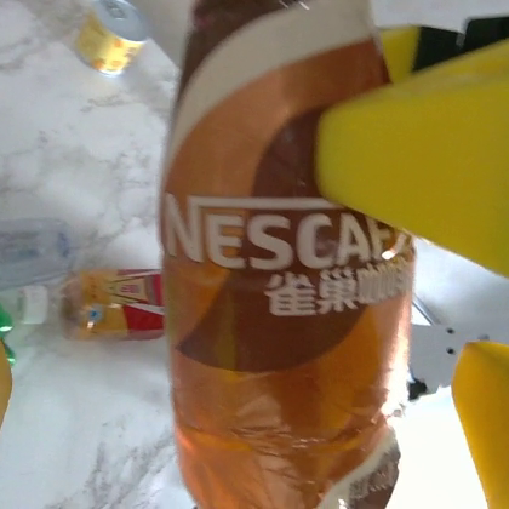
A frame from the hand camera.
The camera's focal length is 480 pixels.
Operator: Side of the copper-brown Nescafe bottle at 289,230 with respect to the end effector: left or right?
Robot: right
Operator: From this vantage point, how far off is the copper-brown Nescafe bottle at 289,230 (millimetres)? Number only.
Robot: 85
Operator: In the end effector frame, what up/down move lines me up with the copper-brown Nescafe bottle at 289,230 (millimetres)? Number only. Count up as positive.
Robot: +29
